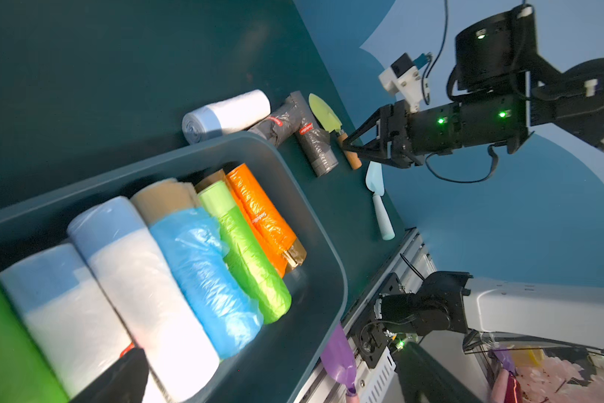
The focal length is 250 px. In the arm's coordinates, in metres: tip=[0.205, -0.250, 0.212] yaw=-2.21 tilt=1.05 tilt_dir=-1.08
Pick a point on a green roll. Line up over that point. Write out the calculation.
Green roll: pixel (254, 273)
Spot straight below the gripper: (173, 342)
Gap right in the picture ≈ 0.074 m
Gap up in the picture ≈ 0.056 m
Picture right, in the arm's axes = (cos(yaw), sin(yaw)) = (cos(-2.21), sin(-2.21)) = (-0.597, -0.803)
Picture up, in the arm's axes = (-sin(yaw), cos(yaw)) = (0.803, -0.597)
Move = gap right × picture right + gap up × picture up = 0.074 × (-0.597, -0.803) + 0.056 × (0.803, -0.597) = (0.001, -0.093) m
New position = tip + move = (0.205, -0.250) + (0.001, -0.093) = (0.206, -0.343) m
Distance to move = √(0.001² + (-0.093)²) = 0.093 m
Lined up before the move (within 0.02 m)? 0.093 ≥ 0.02, so no
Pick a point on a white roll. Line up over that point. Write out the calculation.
White roll: pixel (232, 115)
Spot straight below the gripper: (173, 342)
Gap right in the picture ≈ 0.050 m
Gap up in the picture ≈ 0.259 m
Picture right, in the arm's axes = (cos(yaw), sin(yaw)) = (cos(-2.21), sin(-2.21)) = (-0.597, -0.803)
Picture up, in the arm's axes = (-sin(yaw), cos(yaw)) = (0.803, -0.597)
Move = gap right × picture right + gap up × picture up = 0.050 × (-0.597, -0.803) + 0.259 × (0.803, -0.597) = (0.178, -0.195) m
New position = tip + move = (0.205, -0.250) + (0.178, -0.195) = (0.383, -0.445) m
Distance to move = √(0.178² + (-0.195)²) = 0.264 m
Lined up before the move (within 0.02 m)? 0.264 ≥ 0.02, so no
